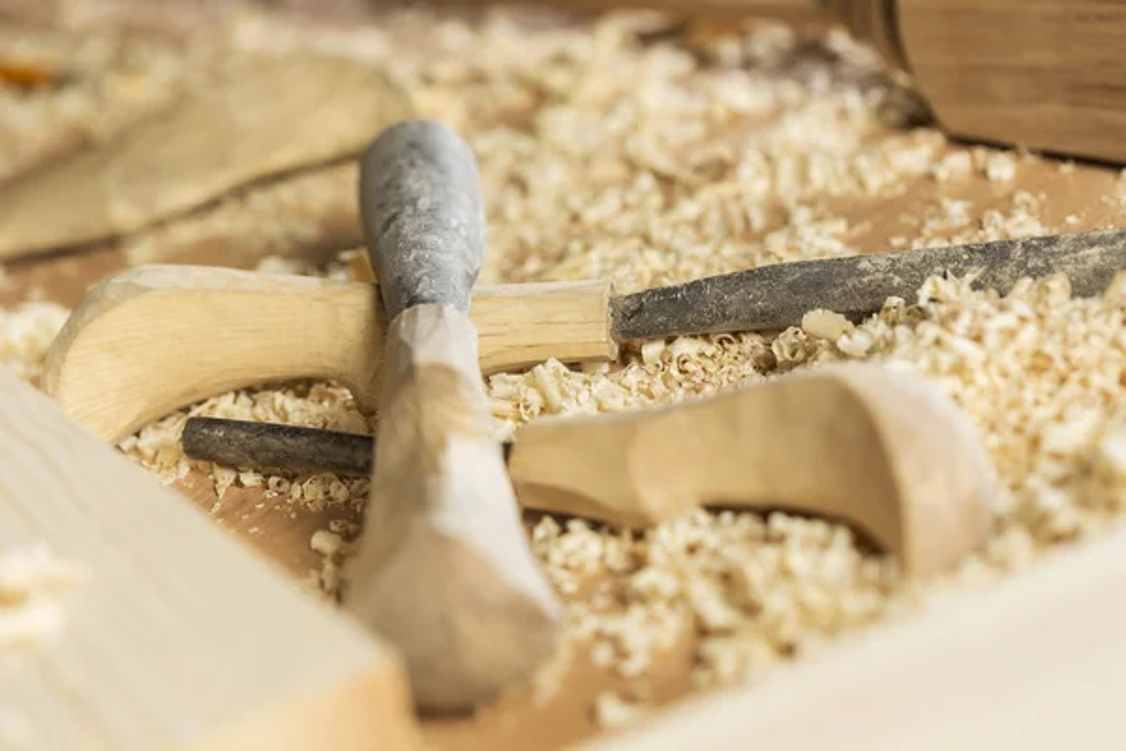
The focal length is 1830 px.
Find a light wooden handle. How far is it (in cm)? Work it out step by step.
Location: (280, 338)
Edge pixels: (49, 355), (607, 316)
Span in the image = √((607 − 49)² + (355 − 316)²) = 559 px
Physical span ≈ 14.8 cm
Depth = focal length × physical span ÷ span in the image = 1830 × 14.8 ÷ 559 = 48.5 cm
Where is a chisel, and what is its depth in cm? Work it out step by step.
Location: (723, 459)
Edge pixels: (182, 442), (988, 464)
Span in the image = √((988 − 182)² + (464 − 442)²) = 806 px
Physical span ≈ 17.5 cm
Depth = focal length × physical span ÷ span in the image = 1830 × 17.5 ÷ 806 = 39.7 cm
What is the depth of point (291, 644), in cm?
34.6
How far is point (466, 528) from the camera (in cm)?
36.9
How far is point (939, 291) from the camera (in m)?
0.454
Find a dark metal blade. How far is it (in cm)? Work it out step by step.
Location: (278, 447)
Edge pixels: (181, 436), (507, 455)
Span in the image = √((507 − 181)² + (455 − 436)²) = 327 px
Physical span ≈ 8.3 cm
Depth = focal length × physical span ÷ span in the image = 1830 × 8.3 ÷ 327 = 46.4 cm
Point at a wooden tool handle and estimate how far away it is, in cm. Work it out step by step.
Location: (441, 442)
Edge pixels: (408, 121), (464, 706)
Span in the image = √((464 − 408)² + (706 − 121)²) = 588 px
Physical span ≈ 12.6 cm
Depth = focal length × physical span ÷ span in the image = 1830 × 12.6 ÷ 588 = 39.2 cm
